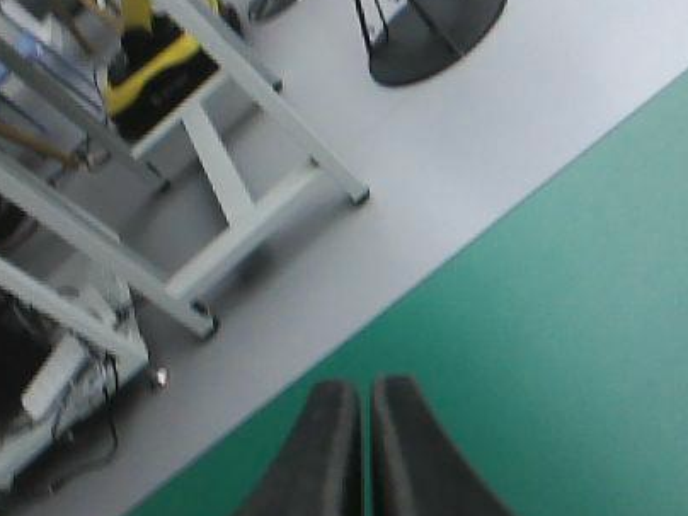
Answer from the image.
Q1. Quick one: depth of the spot at <303, 103>?
Options: 1.97 metres | 1.34 metres | 4.28 metres | 2.90 metres
A1. 2.90 metres

Q2. Estimate the distance from the camera to the spot at <533, 501>.
Options: 0.50 metres | 0.80 metres
A2. 0.50 metres

Q3. So how far is the spot at <321, 349> from the spot at <533, 501>?
Options: 3.01 metres | 1.53 metres | 0.78 metres | 0.40 metres
A3. 1.53 metres

Q4. depth of the spot at <80, 324>
Options: 4.13 metres | 2.19 metres
A4. 2.19 metres

Q5. Looking at this photo, what's the depth of the spot at <358, 234>?
Options: 1.20 metres | 0.64 metres | 2.22 metres
A5. 2.22 metres

Q6. Which is the more faraway one, the spot at <370, 68> or the spot at <256, 319>?
Options: the spot at <256, 319> | the spot at <370, 68>
A6. the spot at <370, 68>

Q7. How far does the camera sit from the spot at <321, 349>?
Options: 2.03 metres | 4.42 metres | 0.93 metres | 9.66 metres
A7. 2.03 metres

Q8. Length of the straight line joining the spot at <358, 234> and the spot at <303, 103>?
Options: 0.85 metres | 1.30 metres | 1.98 metres
A8. 0.85 metres

